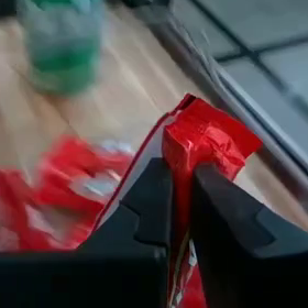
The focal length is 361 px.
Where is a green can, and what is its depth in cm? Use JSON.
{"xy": [62, 26], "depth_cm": 26.3}
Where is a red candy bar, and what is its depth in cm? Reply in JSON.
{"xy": [192, 160], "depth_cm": 9.9}
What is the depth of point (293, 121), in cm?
166.4
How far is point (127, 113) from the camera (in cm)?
33.2
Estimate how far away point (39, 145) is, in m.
0.294
